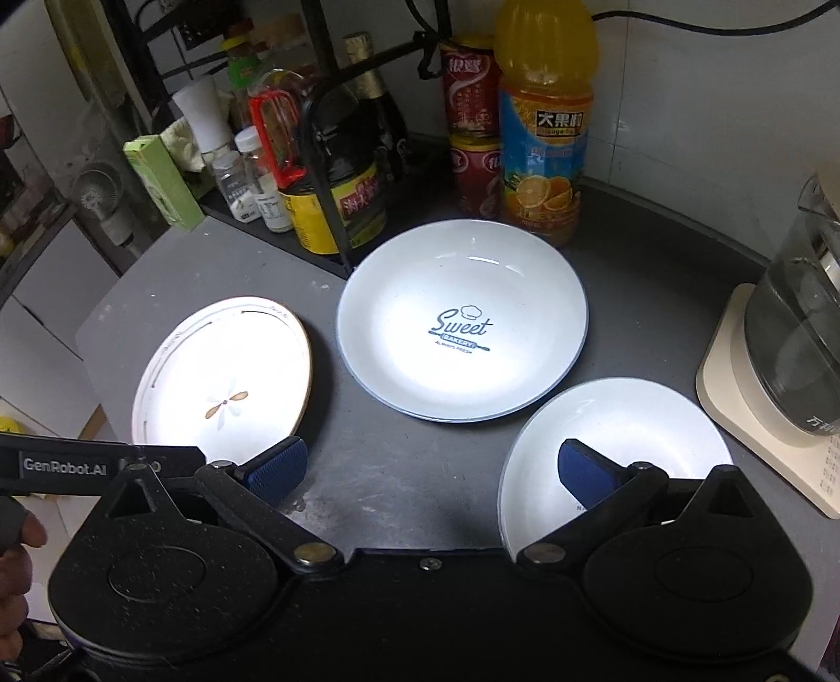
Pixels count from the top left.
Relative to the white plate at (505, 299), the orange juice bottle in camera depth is closer.
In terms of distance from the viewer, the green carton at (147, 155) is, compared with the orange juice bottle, farther.
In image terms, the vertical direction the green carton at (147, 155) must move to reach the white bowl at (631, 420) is down.
